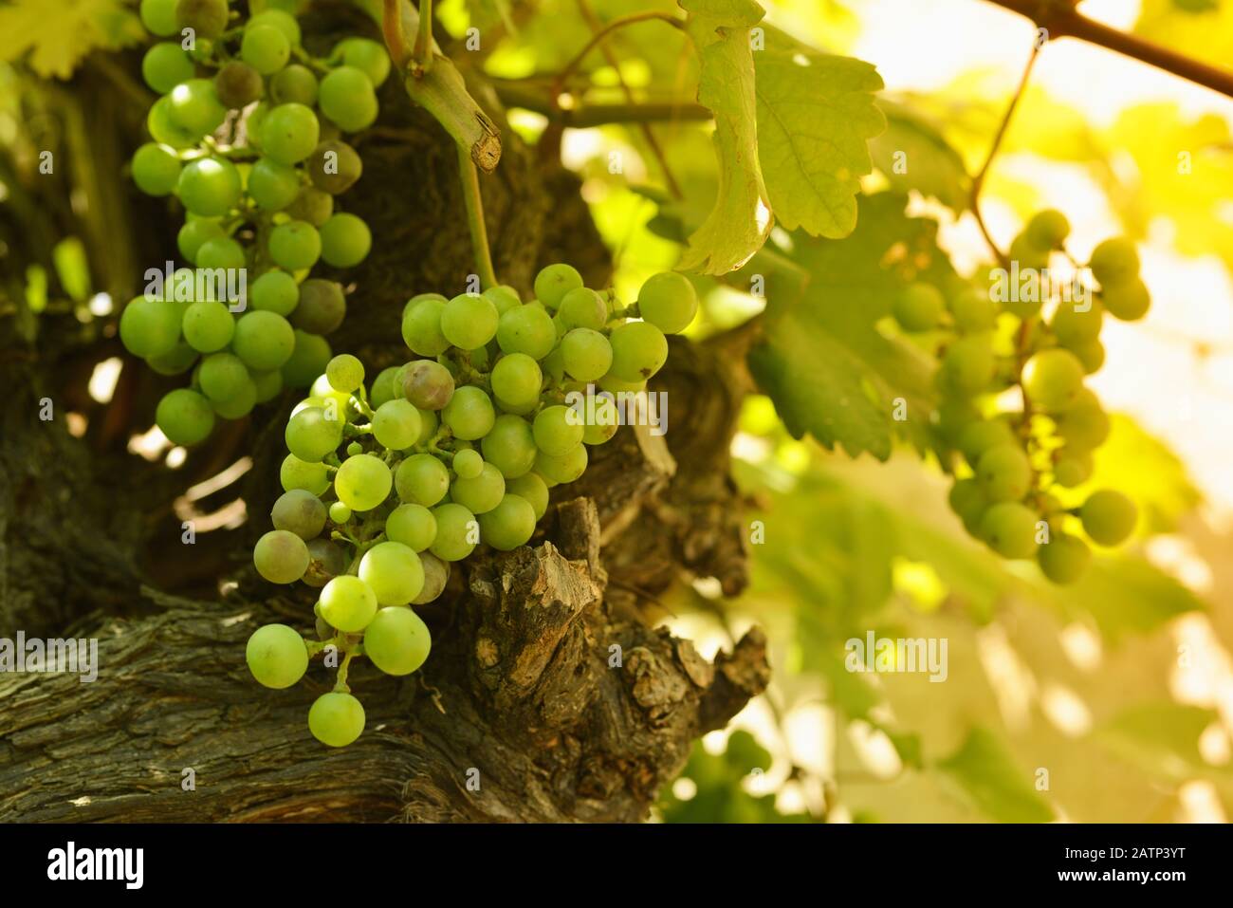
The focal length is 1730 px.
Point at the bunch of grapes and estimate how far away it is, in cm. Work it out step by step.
Pixel: (444, 460)
Edge pixels: (251, 668), (654, 275)
Span in pixels = sqrt((654 - 251)^2 + (668 - 275)^2) = 563 px
True span ≈ 14.8 cm
Distance = focal length * true span / span in pixels = 1730 * 14.8 / 563 = 45.5 cm
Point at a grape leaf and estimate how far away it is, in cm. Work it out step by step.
Pixel: (815, 132)
Edge pixels: (805, 46), (822, 236)
Span in pixels = sqrt((822 - 805)^2 + (236 - 46)^2) = 191 px
True span ≈ 5.5 cm
Distance = focal length * true span / span in pixels = 1730 * 5.5 / 191 = 49.8 cm
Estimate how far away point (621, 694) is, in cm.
51.2
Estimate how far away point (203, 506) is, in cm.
60.0
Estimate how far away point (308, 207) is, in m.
0.515
